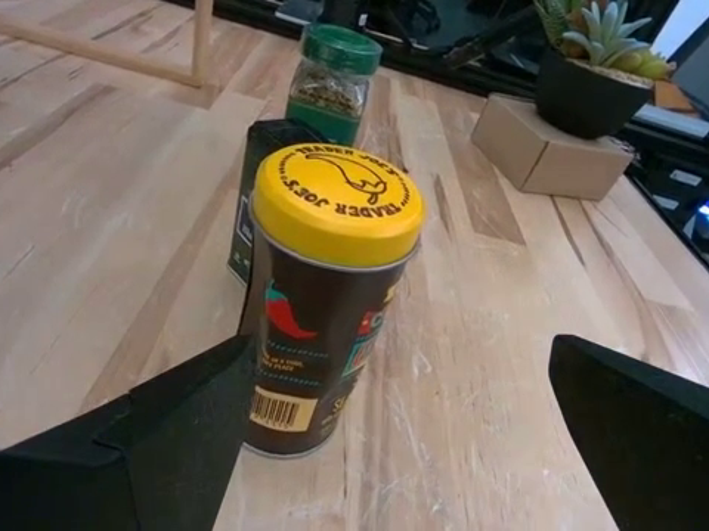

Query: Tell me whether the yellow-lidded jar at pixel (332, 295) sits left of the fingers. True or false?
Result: true
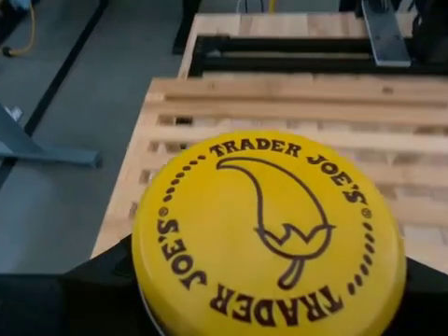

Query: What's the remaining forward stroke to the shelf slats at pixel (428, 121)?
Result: 12.7cm
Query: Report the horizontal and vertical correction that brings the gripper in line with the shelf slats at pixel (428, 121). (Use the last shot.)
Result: right 15.5cm and up 1.4cm
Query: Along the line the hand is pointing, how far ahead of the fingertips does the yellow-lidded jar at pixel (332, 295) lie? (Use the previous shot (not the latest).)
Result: 2.5cm
